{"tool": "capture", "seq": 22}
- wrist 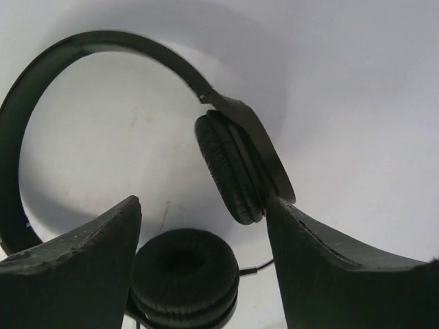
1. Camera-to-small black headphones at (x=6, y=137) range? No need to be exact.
7 inches
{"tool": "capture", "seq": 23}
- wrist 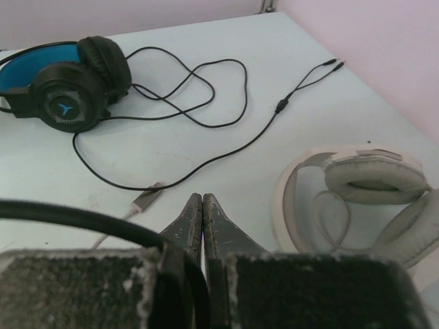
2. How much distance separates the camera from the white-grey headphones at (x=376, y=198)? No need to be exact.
15 inches
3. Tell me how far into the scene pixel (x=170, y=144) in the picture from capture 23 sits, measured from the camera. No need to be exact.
17 inches
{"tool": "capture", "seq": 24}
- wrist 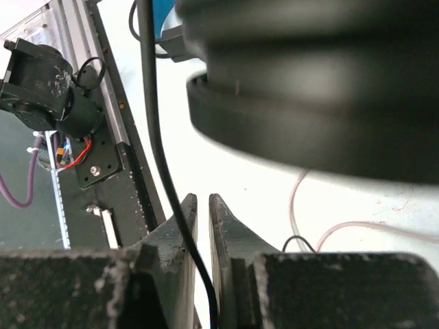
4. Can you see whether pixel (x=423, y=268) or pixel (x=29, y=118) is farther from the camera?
pixel (x=29, y=118)
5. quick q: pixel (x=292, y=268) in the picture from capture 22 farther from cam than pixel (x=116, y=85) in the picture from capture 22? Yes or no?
no
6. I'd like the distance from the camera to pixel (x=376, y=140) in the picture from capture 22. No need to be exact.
9 inches
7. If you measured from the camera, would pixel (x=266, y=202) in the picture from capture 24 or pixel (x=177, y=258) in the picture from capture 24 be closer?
pixel (x=177, y=258) in the picture from capture 24
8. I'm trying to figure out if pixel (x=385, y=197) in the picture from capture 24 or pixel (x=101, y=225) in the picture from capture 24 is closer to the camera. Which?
pixel (x=385, y=197) in the picture from capture 24
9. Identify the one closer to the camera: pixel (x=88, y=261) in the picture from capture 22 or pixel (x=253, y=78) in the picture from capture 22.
pixel (x=88, y=261) in the picture from capture 22
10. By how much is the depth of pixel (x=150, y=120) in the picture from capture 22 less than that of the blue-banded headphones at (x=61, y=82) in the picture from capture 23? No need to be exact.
7 inches
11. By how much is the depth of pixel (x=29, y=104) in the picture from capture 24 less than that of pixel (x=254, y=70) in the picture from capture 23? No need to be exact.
10 inches
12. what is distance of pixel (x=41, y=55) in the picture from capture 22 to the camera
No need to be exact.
7 inches
